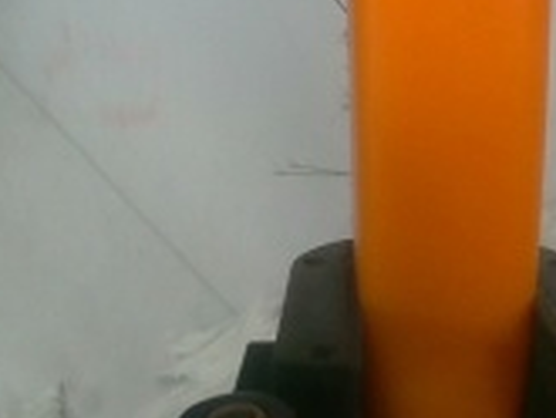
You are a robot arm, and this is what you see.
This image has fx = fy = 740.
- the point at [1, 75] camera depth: 269 mm
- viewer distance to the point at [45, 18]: 269 mm
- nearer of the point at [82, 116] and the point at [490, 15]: the point at [490, 15]
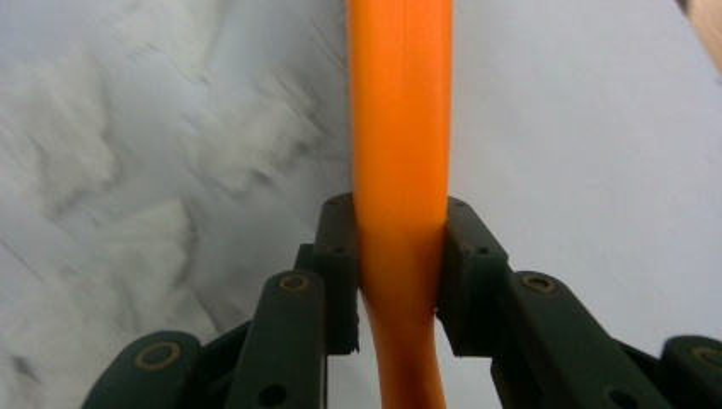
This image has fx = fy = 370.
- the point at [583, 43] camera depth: 175 mm
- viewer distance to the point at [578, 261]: 179 mm
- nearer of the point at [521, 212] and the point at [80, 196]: the point at [80, 196]
